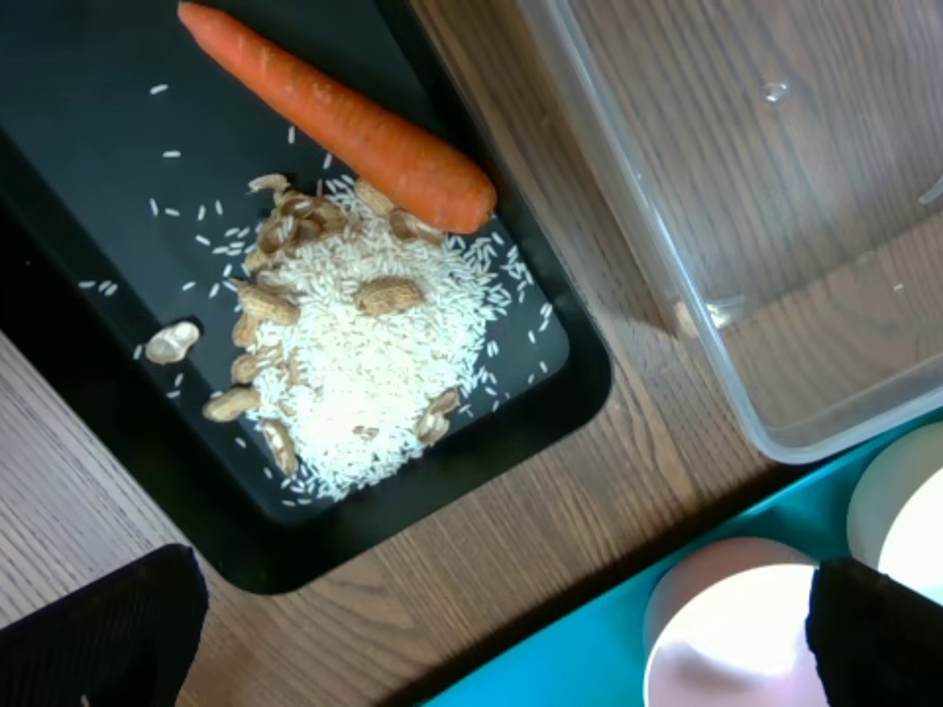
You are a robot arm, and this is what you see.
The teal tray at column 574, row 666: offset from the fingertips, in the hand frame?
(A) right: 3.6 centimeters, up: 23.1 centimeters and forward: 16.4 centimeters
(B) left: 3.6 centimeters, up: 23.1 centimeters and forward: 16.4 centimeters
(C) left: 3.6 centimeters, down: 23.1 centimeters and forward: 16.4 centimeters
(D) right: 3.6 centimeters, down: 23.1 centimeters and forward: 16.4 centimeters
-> (D) right: 3.6 centimeters, down: 23.1 centimeters and forward: 16.4 centimeters
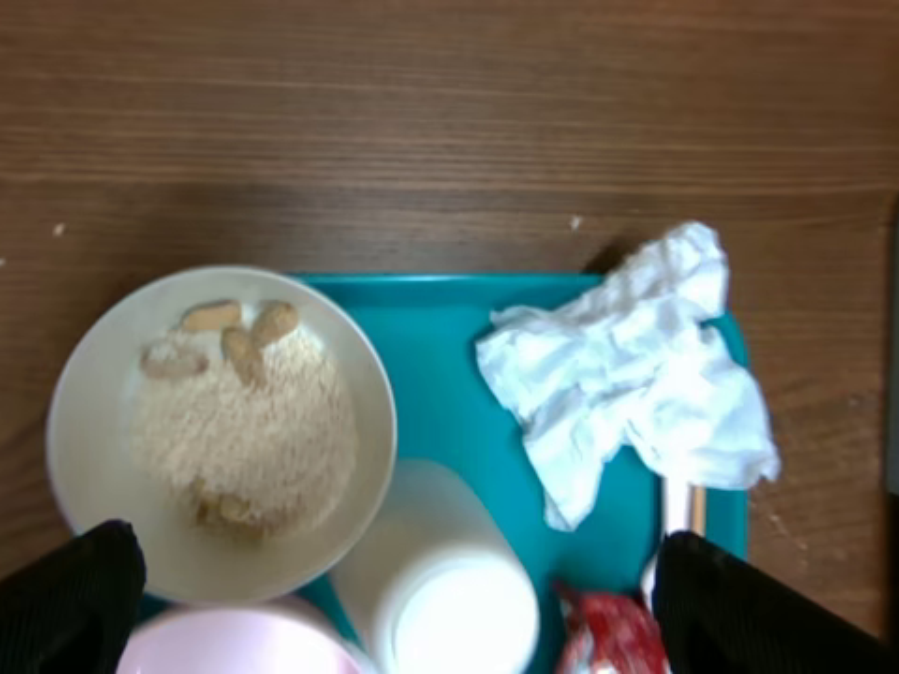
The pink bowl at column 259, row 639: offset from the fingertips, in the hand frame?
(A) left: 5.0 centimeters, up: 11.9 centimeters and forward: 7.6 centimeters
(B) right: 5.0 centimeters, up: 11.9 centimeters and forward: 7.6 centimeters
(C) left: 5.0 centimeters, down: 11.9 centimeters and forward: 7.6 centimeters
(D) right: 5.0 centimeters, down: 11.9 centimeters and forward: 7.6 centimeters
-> (C) left: 5.0 centimeters, down: 11.9 centimeters and forward: 7.6 centimeters
